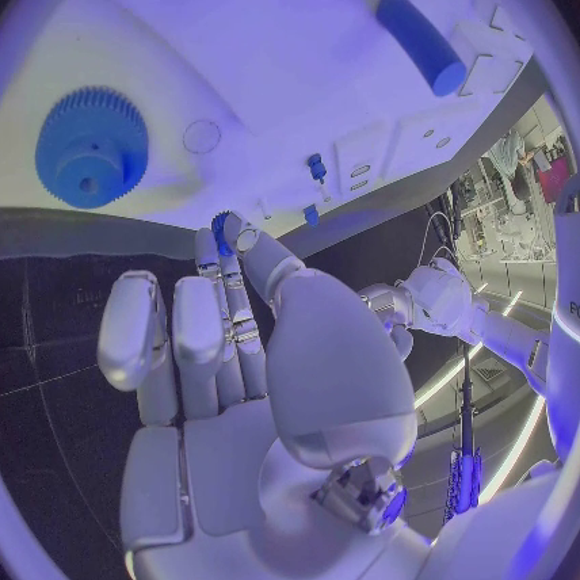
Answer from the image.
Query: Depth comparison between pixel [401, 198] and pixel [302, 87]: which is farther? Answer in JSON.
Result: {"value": "pixel [401, 198]"}
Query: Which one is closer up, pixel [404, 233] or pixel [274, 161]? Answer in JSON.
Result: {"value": "pixel [274, 161]"}
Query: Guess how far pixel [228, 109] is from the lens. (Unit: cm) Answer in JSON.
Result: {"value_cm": 7.7}
